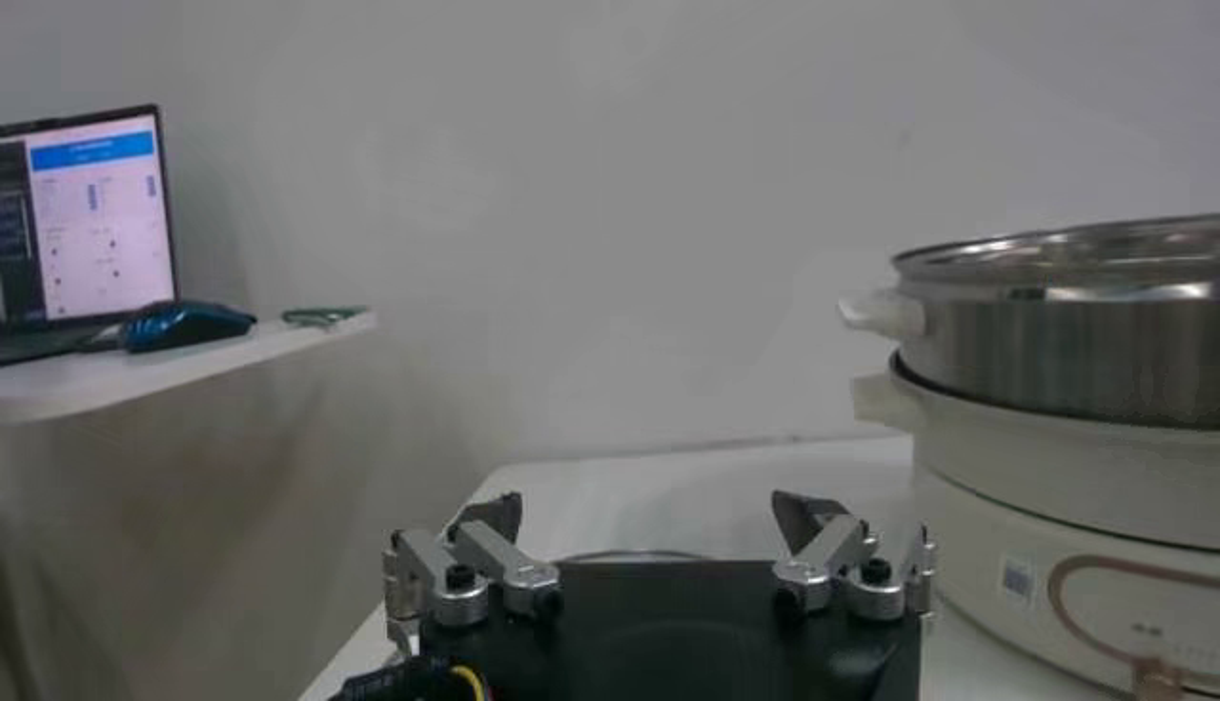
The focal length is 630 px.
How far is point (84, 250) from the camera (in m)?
0.749
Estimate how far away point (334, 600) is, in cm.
88.0
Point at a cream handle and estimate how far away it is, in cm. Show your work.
Position in the image: (883, 313)
Edges: (840, 300), (926, 322)
Apparent size = √((926 - 840)² + (322 - 300)²) = 89 px
Physical size ≈ 5.6 cm
Depth = focal length · physical size / apparent size = 630 · 5.6 / 89 = 39.6 cm
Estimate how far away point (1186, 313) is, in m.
0.258
